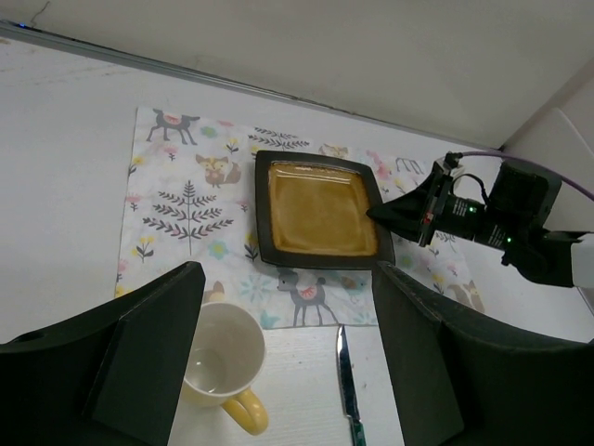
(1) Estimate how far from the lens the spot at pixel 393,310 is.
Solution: Its depth is about 116 millimetres.
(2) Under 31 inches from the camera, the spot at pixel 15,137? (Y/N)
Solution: Y
